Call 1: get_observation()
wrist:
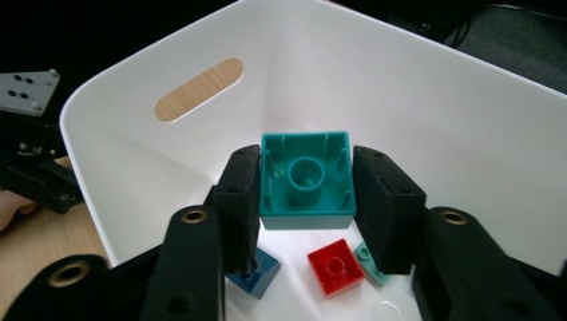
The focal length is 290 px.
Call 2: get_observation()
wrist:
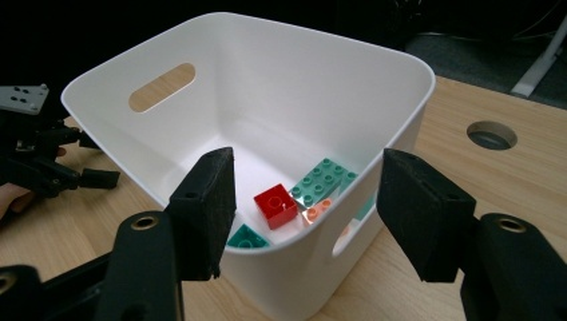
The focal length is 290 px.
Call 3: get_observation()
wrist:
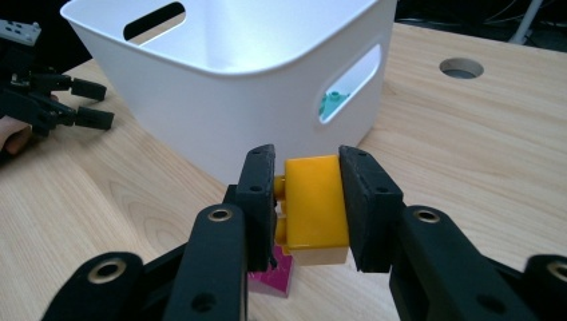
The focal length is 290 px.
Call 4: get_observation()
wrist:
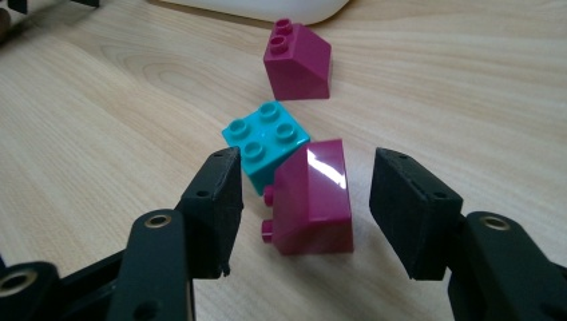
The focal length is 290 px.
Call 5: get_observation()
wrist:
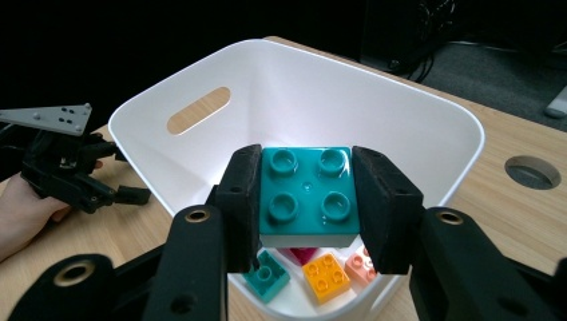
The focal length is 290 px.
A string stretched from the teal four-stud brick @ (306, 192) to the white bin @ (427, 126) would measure 16.0 cm.
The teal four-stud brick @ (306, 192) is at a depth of 10.2 cm.
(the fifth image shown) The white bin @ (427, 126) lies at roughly 22.1 cm from the camera.
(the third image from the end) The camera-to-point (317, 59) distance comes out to 15.6 cm.
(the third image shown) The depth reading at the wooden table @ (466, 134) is 28.8 cm.
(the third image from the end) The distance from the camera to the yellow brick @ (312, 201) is 9.6 cm.
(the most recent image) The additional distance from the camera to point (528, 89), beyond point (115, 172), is 90.0 cm.
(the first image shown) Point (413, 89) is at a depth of 18.2 cm.
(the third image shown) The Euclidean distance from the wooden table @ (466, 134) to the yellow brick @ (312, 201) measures 26.3 cm.
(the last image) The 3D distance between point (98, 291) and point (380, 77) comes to 22.7 cm.
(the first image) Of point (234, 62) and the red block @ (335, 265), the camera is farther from point (234, 62).
